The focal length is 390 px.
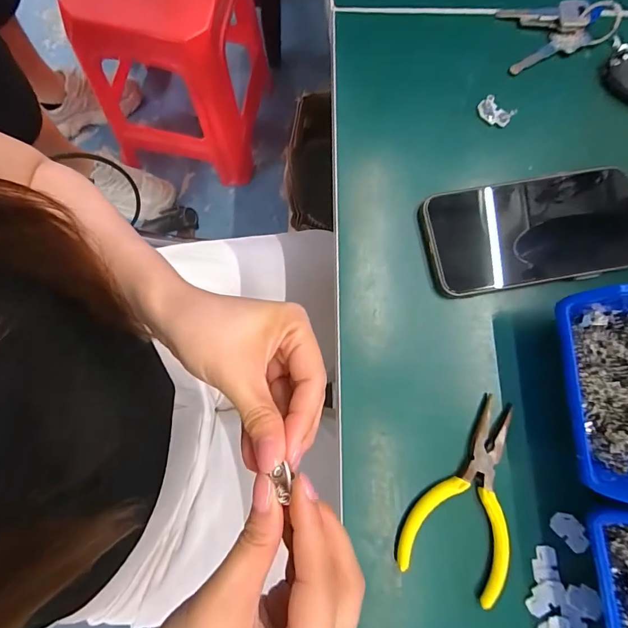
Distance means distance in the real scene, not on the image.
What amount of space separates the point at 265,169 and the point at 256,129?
12.2 centimetres

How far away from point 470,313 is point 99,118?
114.9 cm

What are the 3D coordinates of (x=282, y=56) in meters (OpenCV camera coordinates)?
(-0.101, -0.773, 1.117)

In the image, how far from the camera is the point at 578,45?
0.33 m

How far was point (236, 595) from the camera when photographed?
17.4 cm

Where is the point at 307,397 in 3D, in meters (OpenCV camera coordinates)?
(-0.005, 0.042, 0.209)

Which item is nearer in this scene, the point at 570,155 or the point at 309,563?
the point at 309,563

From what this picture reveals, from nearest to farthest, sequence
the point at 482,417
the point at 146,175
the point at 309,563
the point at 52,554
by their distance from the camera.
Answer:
the point at 309,563, the point at 52,554, the point at 482,417, the point at 146,175

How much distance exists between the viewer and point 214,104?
731mm

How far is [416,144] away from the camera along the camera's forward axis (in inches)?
15.48

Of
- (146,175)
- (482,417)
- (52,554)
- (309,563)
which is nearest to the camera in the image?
(309,563)

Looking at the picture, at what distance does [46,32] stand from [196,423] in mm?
1359

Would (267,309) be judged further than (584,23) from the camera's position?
No

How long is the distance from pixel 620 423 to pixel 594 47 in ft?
0.98

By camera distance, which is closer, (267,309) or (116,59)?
(267,309)

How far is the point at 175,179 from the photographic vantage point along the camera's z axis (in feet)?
3.41

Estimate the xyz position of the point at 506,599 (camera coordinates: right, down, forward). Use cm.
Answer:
(12.2, 18.2, 27.8)

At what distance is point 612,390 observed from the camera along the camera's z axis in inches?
10.87

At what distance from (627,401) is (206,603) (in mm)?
275

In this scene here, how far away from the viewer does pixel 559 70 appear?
0.33 meters

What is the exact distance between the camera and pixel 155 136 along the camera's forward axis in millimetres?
865

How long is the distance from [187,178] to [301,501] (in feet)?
3.38

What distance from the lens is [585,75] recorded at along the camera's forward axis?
0.33 meters
